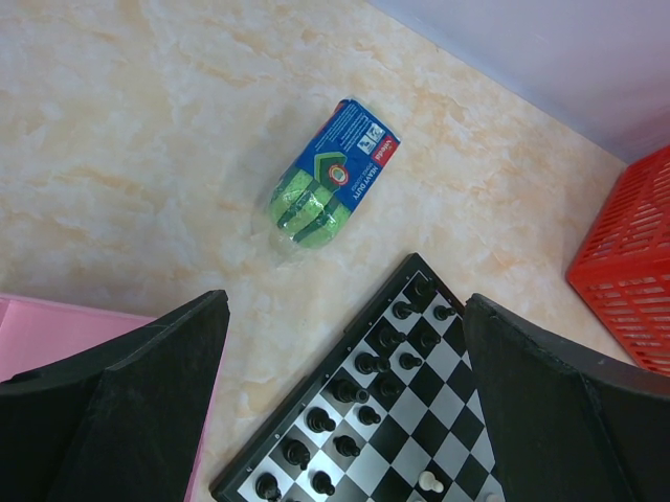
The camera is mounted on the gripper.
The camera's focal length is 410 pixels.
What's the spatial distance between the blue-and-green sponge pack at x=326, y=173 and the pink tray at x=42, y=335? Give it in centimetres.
In the real scene, the blue-and-green sponge pack at x=326, y=173 and the pink tray at x=42, y=335 are separated by 24.0 cm, point to point.

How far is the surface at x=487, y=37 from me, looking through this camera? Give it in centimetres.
The depth of the surface at x=487, y=37 is 51.4 cm.

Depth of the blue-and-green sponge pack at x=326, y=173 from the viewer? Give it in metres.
The blue-and-green sponge pack at x=326, y=173 sits 0.332 m from the camera.

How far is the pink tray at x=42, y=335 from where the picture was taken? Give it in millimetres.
From the viewpoint of this photo, the pink tray at x=42, y=335 is 289 mm away.

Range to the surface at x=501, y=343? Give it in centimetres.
The z-distance from the camera to the surface at x=501, y=343 is 11.1 cm.

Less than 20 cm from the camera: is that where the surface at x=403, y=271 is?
nope

